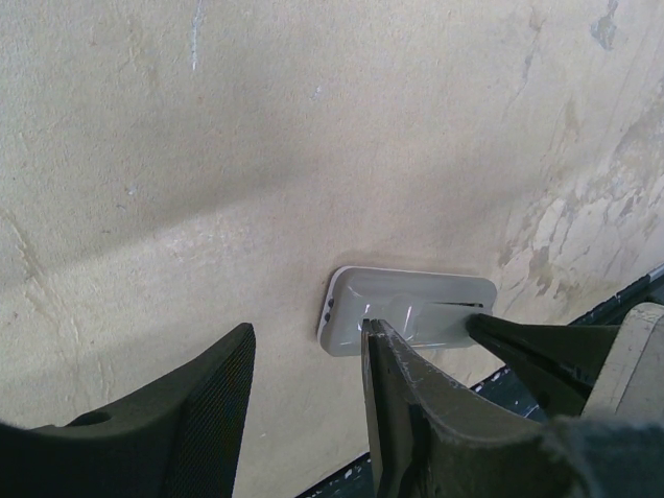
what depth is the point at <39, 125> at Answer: 6.1 in.
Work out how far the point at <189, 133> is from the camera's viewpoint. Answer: 7.1 in.
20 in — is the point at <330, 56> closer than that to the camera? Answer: Yes.
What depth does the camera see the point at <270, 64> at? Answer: 7.5 in.
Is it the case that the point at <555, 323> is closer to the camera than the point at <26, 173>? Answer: No.
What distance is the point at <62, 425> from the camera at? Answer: 7.4 in.
